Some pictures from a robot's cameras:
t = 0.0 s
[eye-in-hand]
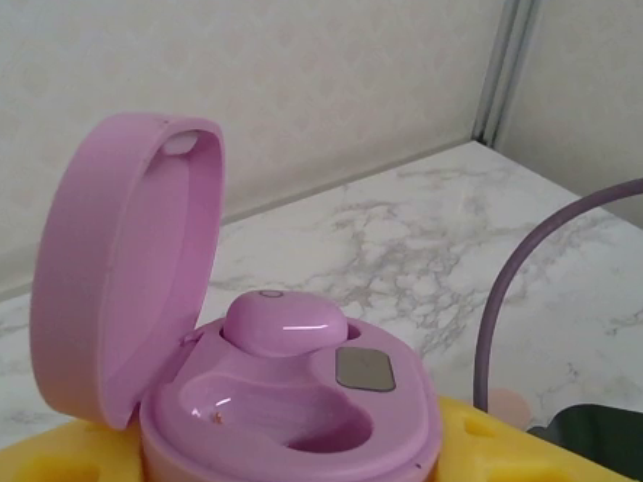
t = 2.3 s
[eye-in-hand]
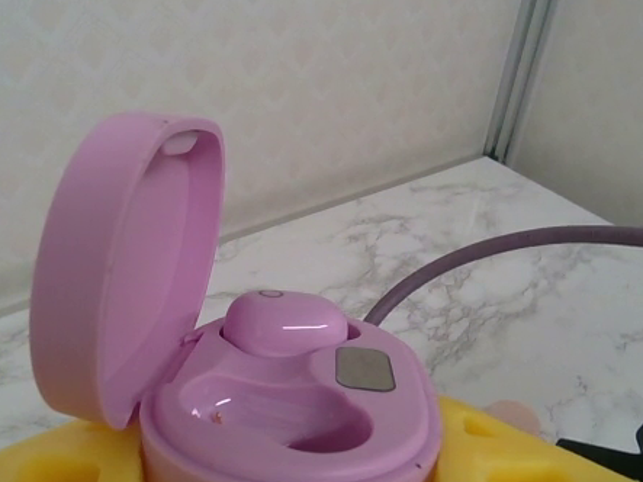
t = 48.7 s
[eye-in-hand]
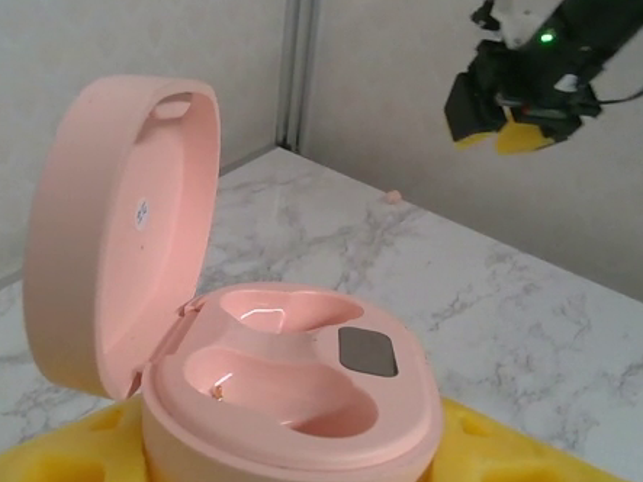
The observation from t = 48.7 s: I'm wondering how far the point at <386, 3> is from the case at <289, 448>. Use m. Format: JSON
{"result_m": 0.759}

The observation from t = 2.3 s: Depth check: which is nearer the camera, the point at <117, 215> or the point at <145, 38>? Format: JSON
{"result": "point at <117, 215>"}

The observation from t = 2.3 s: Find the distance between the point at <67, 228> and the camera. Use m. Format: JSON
{"result_m": 0.066}

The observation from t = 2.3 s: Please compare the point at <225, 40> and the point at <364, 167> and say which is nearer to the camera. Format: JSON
{"result": "point at <225, 40>"}

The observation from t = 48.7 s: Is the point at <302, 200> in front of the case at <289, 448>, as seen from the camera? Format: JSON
{"result": false}

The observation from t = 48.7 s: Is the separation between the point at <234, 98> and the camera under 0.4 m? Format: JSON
{"result": false}

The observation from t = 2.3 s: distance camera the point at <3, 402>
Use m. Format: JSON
{"result_m": 0.447}

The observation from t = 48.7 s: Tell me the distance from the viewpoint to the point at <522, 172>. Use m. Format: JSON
{"result_m": 0.732}

